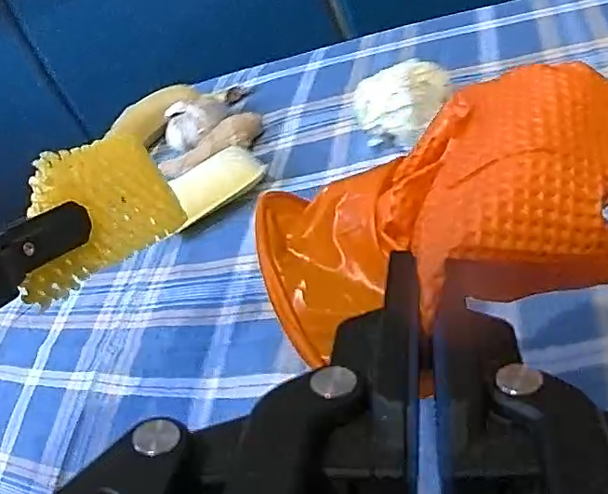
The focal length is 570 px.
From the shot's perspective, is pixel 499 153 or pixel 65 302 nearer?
pixel 499 153

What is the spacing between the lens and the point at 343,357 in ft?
0.324

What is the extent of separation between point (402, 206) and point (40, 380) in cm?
32.4

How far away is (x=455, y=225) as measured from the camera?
115mm

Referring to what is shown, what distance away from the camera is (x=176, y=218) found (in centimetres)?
25.8

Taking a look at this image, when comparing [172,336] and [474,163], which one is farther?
[172,336]

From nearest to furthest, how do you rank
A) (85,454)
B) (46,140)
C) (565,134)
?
1. (565,134)
2. (85,454)
3. (46,140)

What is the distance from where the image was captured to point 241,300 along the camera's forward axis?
12.97 inches

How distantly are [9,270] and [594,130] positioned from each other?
0.569 feet

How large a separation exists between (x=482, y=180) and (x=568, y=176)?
0.060ft

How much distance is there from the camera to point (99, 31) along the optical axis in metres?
0.646

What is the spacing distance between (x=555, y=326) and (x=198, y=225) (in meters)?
0.252

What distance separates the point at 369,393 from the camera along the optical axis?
0.288 ft

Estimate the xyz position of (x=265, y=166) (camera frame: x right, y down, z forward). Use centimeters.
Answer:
(-2.7, -5.4, 38.8)

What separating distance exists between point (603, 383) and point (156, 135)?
43.0 cm

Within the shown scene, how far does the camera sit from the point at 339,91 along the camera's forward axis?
0.436m

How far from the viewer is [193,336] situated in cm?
32.7

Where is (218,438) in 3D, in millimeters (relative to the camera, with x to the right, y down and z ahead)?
(-14, 30, 84)

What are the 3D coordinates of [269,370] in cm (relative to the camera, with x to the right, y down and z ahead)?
(-1.9, 6.3, 28.7)

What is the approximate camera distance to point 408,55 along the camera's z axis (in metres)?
0.432

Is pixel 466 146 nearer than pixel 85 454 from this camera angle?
Yes

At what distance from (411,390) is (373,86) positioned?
0.919ft

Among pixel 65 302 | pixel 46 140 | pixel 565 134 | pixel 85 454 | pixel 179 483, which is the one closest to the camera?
pixel 179 483
